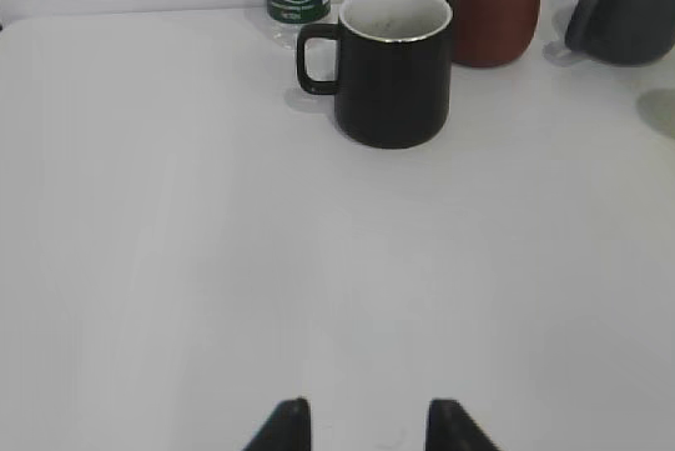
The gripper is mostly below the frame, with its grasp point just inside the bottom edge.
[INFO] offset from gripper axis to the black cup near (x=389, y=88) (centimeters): 2.2 right; 4.3 up
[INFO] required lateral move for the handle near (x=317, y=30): left
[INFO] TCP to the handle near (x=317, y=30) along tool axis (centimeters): 38.2
